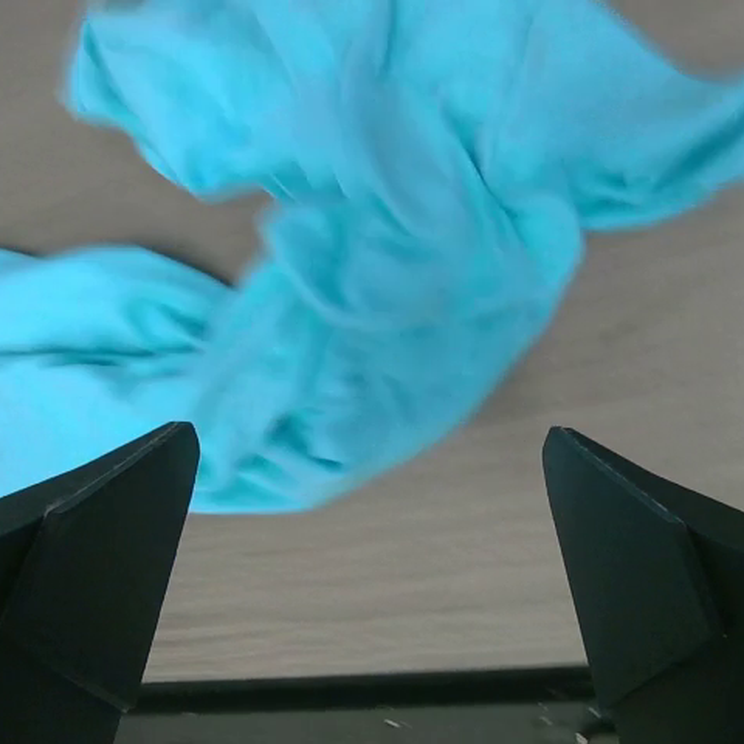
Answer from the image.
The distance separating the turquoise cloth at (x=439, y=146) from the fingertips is 0.159 m.
